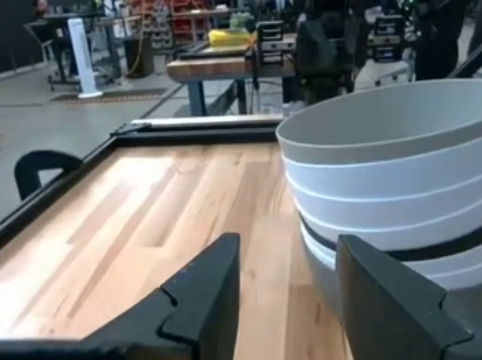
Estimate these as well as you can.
Along the gripper's pointing direction, the top white bowl at 403,120 lies ahead of the fingertips by 26.1 cm.
The horizontal offset in the image from the tool tip to the top white bowl at 403,120 is 11.0 cm to the right.
